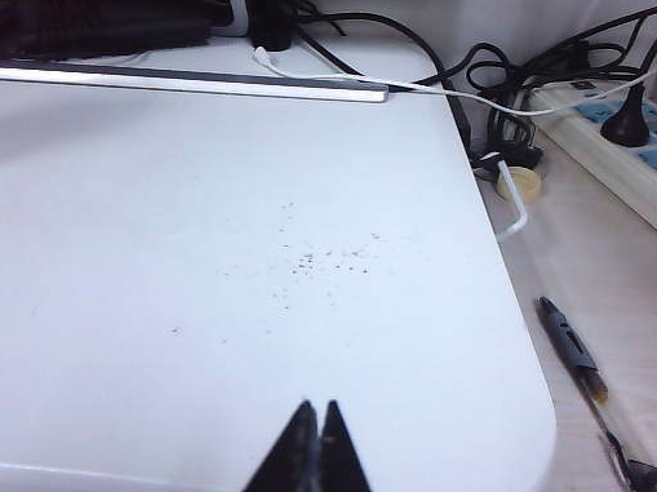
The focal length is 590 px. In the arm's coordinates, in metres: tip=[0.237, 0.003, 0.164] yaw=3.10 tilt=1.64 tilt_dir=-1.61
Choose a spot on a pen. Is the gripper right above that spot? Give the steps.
Pen: pixel (573, 348)
Where the gripper would land: below the image
Error right in the image ~ 0.116 m
Error up in the image ~ 0.166 m
Image right, in the arm's axes = (cos(yaw), sin(yaw)) = (cos(3.10), sin(3.10)) = (-0.999, 0.042)
Image up, in the arm's axes = (-sin(yaw), cos(yaw)) = (-0.042, -0.999)
Move = error right * image right + error up * image up = 0.116 * (-0.999, 0.042) + 0.166 * (-0.042, -0.999) = (-0.123, -0.161) m
New position = tip + move = (0.237, 0.003) + (-0.123, -0.161) = (0.114, -0.158) m
Distance to move = sqrt((-0.123)**2 + (-0.161)**2) = 0.203 m
Lined up (within 0.02 m)? 0.203 >= 0.02, so no
